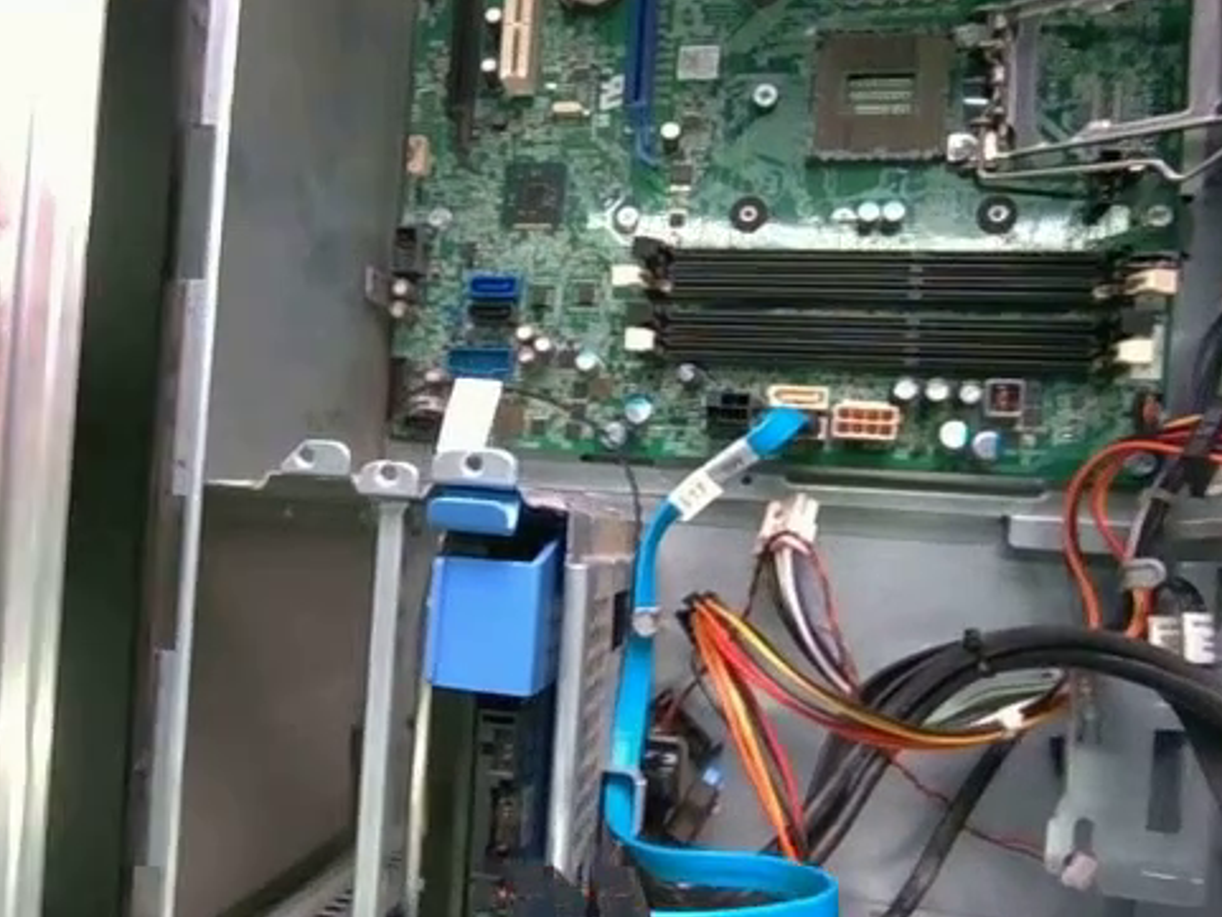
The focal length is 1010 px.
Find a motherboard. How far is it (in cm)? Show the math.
Location: (837, 156)
Edge pixels: (407, 189), (1187, 189)
Size in pixels = 1187 - 407 = 780 px
Physical size ~ 24.5 cm
Depth = focal length * physical size / size in pixels = 1010 * 24.5 / 780 = 31.7 cm
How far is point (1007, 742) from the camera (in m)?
0.314
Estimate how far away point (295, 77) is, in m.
0.286
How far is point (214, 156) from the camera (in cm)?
20.6
